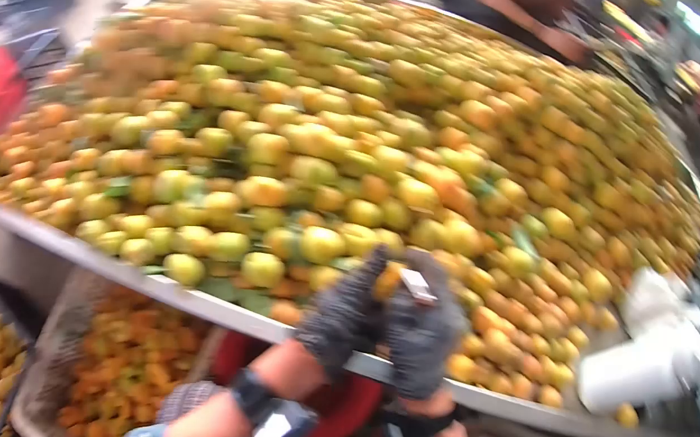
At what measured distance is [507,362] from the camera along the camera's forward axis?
432 mm

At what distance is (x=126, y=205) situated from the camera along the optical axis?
1.463 ft

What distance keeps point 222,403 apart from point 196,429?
0.035m

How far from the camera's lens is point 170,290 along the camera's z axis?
1.299 feet

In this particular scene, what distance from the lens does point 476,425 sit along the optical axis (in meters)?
0.523

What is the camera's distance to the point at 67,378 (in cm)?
53.8

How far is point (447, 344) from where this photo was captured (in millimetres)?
295

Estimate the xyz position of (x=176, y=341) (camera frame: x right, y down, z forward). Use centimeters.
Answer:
(-34.5, 24.4, 60.1)

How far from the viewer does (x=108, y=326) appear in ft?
1.859

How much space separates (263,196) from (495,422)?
55.9 cm

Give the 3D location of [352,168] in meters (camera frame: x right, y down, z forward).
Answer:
(0.005, -0.073, 0.499)

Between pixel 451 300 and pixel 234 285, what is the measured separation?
27.8 centimetres

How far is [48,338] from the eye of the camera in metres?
0.465

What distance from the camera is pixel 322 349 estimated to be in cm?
28.3

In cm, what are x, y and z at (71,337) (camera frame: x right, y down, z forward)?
(-57.8, 23.4, 51.7)
